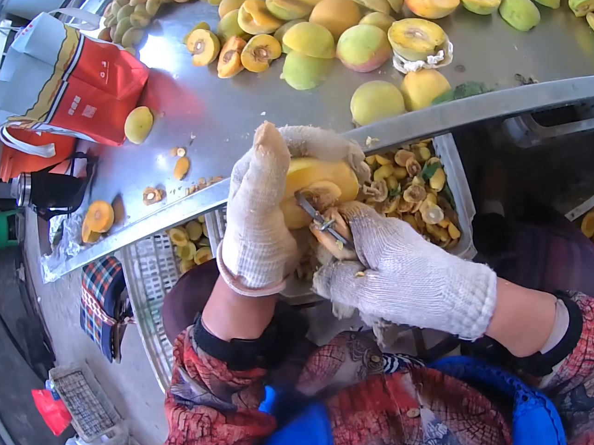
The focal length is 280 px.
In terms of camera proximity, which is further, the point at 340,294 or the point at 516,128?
the point at 516,128

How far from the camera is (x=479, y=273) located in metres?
0.15

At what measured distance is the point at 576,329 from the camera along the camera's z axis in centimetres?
12.1

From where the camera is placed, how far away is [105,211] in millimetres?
448

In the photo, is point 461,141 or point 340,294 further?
point 461,141

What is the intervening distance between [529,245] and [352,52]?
12.67 inches

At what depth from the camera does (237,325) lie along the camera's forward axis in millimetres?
215

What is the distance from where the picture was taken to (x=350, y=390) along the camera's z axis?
0.24m

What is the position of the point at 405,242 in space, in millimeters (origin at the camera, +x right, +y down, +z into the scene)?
(68, 12, 170)

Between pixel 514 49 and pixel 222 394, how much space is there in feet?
1.66

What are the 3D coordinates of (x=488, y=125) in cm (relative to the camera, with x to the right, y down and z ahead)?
(42.4, -22.3, 50.4)

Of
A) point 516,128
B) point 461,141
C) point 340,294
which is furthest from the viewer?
point 461,141

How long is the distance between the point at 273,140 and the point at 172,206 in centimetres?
24.8

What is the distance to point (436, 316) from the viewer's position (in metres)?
0.15

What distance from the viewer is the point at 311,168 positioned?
0.18 meters

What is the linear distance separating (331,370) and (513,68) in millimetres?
457

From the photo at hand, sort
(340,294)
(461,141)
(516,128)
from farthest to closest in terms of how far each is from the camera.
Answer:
1. (461,141)
2. (516,128)
3. (340,294)

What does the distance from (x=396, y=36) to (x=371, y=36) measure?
0.03 m

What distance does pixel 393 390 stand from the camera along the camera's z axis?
220 millimetres

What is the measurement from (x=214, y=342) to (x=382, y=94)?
29.0 cm

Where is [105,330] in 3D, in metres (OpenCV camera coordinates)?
(-0.645, 0.349, 0.732)

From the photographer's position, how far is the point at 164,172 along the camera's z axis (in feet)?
1.38
